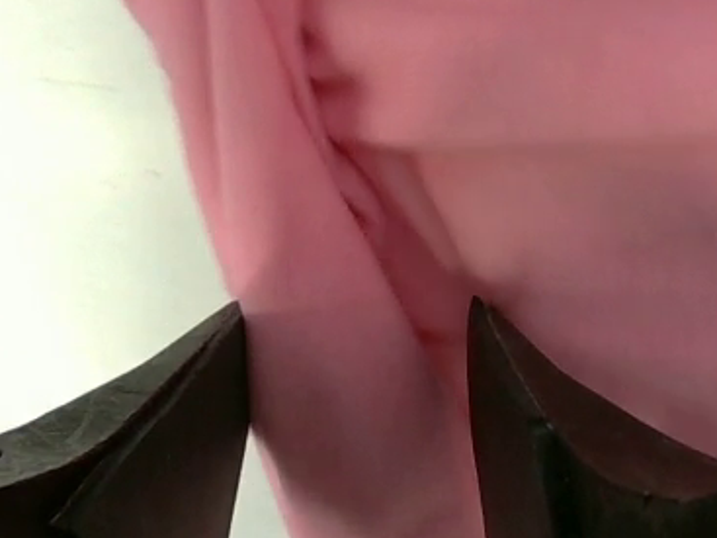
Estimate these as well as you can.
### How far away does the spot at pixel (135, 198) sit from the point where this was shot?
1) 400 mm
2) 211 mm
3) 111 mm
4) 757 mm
2)

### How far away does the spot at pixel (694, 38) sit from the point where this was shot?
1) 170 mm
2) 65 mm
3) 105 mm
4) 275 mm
3)

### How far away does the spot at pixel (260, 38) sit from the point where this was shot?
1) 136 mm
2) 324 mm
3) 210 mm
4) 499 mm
1)

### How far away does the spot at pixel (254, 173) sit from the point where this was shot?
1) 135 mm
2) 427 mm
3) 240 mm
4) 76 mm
1)

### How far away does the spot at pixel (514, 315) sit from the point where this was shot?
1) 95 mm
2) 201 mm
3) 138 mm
3)

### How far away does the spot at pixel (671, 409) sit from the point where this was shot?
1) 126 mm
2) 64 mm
1)

